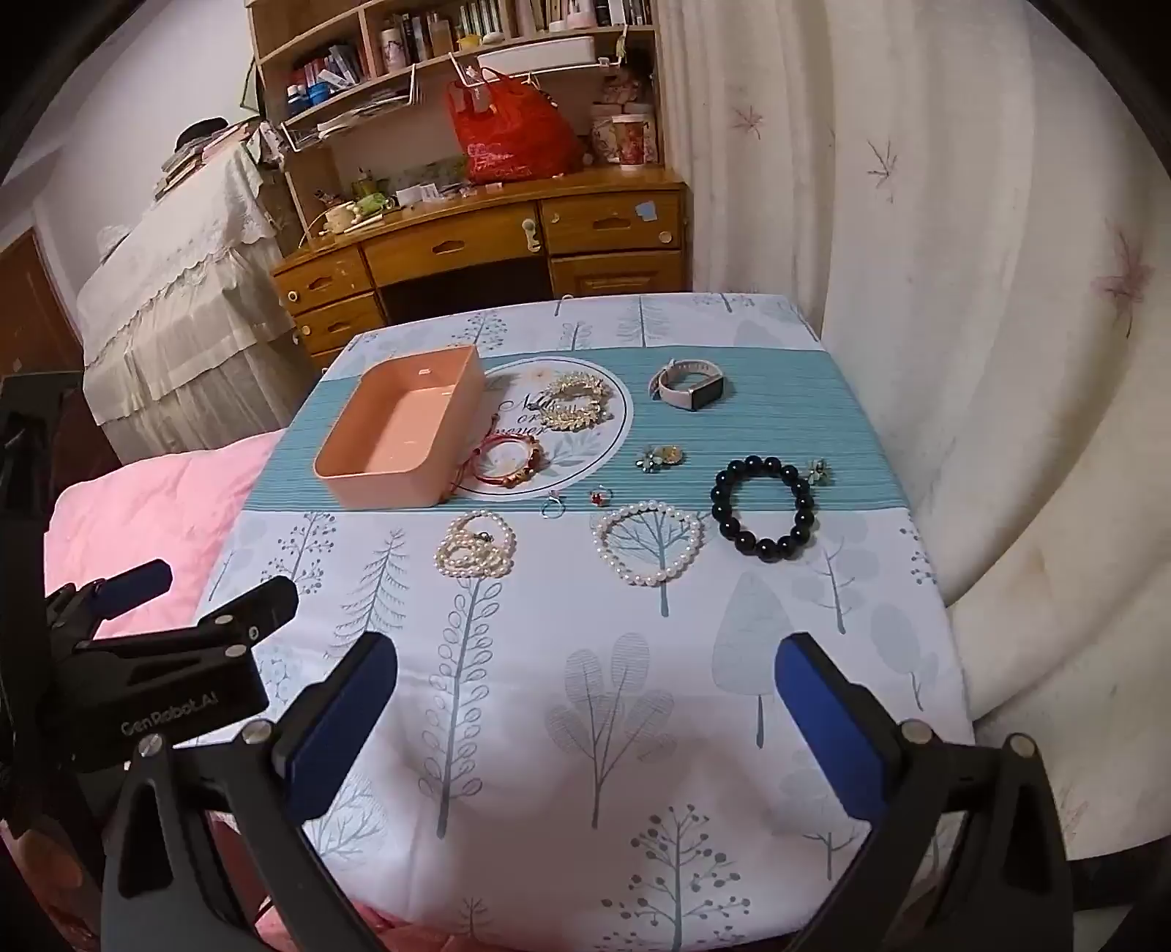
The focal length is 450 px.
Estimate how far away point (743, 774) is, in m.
0.21
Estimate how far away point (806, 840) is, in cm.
17.5
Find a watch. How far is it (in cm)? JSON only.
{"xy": [705, 391], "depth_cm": 39.1}
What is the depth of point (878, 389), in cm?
35.4
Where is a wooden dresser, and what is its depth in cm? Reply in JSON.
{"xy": [604, 229], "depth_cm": 93.5}
